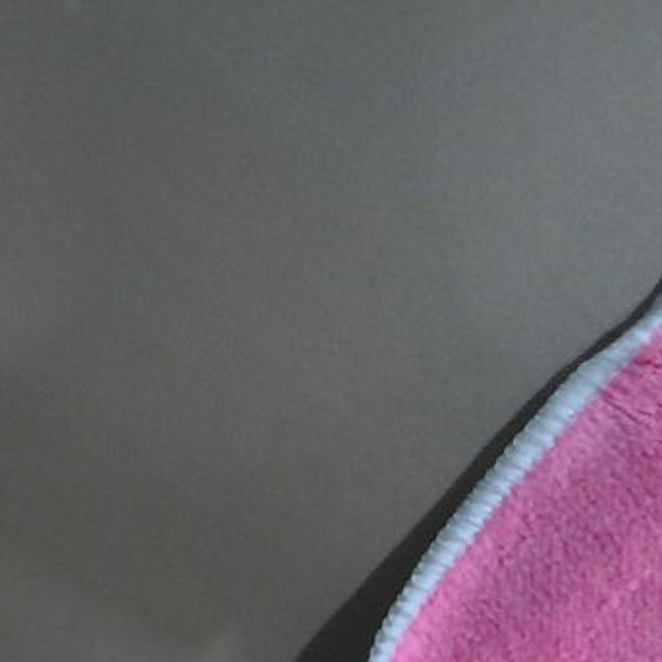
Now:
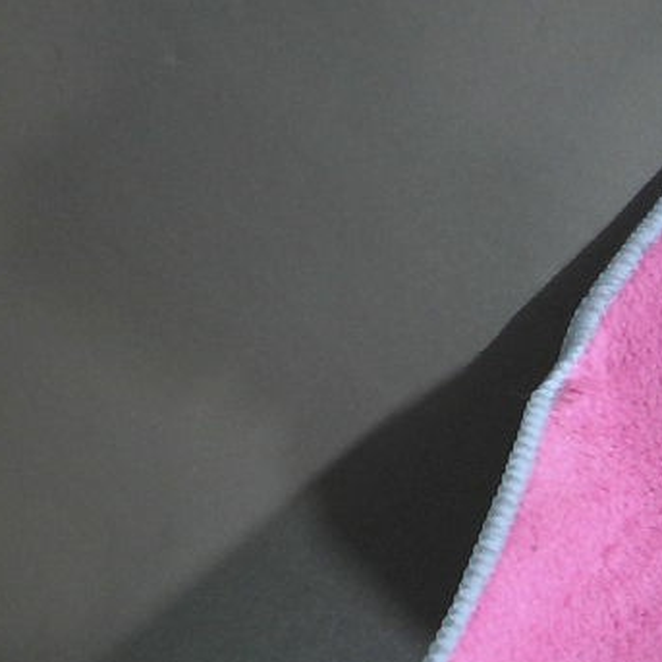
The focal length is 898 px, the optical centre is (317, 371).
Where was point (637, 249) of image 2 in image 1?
moved
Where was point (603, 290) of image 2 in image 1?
moved
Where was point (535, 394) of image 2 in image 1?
moved
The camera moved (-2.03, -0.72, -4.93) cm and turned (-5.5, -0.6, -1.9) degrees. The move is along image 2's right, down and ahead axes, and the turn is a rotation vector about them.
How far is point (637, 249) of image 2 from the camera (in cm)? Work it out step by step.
Same point in image 1: it moved, so can't triangulate
Estimated depth ≈ 21.5 cm
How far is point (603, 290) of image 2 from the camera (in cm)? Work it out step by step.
Same point in image 1: it moved, so can't triangulate
Estimated depth ≈ 21.4 cm
